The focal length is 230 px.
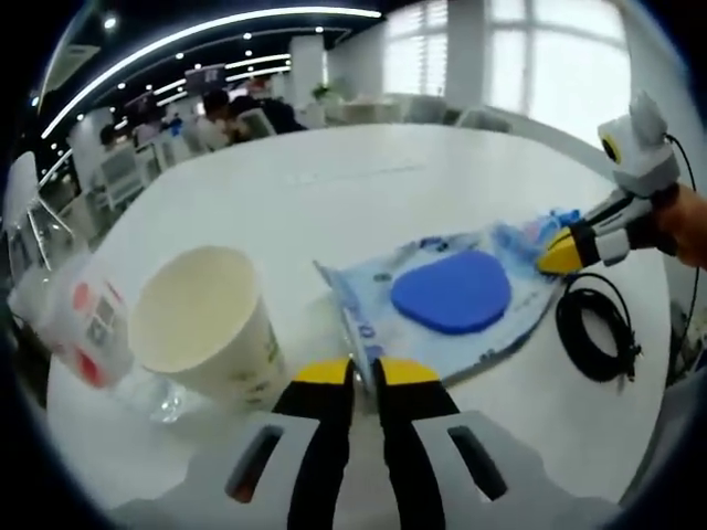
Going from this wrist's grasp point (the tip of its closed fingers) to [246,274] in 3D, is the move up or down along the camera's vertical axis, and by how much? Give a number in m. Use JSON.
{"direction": "up", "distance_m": 0.044}

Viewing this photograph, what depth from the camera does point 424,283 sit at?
0.584ft

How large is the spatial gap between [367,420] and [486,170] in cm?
52.4

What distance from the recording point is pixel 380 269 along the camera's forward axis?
19.4 centimetres

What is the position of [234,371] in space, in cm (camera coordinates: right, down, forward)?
(-4.8, 4.2, 7.1)

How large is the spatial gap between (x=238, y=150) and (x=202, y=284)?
77.6 centimetres

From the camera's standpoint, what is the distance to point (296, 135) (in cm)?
76.0

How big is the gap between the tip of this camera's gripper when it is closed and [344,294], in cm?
4.4

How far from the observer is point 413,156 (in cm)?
49.2

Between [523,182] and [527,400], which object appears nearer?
[527,400]

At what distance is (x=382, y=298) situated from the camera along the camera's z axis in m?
0.168

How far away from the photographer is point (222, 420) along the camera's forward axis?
0.100 meters

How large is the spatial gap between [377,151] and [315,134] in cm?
37.9

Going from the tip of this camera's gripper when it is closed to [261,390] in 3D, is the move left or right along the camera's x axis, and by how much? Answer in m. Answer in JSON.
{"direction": "left", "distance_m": 0.046}

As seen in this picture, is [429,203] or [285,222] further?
[429,203]

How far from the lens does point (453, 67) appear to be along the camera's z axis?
6.888 ft

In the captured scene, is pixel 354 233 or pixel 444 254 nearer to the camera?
pixel 444 254

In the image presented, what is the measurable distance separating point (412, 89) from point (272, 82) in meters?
3.175

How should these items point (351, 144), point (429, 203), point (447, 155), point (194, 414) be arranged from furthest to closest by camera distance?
point (351, 144) → point (447, 155) → point (429, 203) → point (194, 414)

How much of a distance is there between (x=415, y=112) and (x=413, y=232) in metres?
2.454

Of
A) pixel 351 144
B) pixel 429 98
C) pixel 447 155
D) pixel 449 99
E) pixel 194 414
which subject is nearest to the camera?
pixel 194 414

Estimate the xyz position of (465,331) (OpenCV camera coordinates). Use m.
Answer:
(0.070, 0.049, 0.143)

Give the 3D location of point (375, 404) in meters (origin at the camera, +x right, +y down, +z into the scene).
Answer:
(0.007, 0.084, 0.117)

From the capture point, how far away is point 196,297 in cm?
8.2

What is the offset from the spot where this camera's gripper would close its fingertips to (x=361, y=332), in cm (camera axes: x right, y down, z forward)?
(0.2, -0.7, 1.1)

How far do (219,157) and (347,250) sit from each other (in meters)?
0.697

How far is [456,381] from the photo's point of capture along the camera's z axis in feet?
0.408
